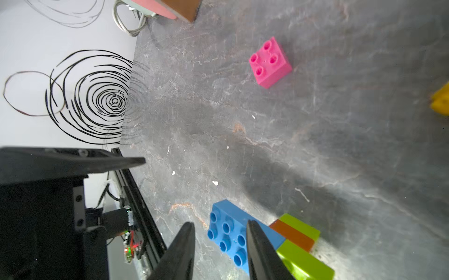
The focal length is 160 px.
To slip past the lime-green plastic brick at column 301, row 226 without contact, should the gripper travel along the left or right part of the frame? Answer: Left.
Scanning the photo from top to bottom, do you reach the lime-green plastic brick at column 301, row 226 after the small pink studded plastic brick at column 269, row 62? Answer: Yes.
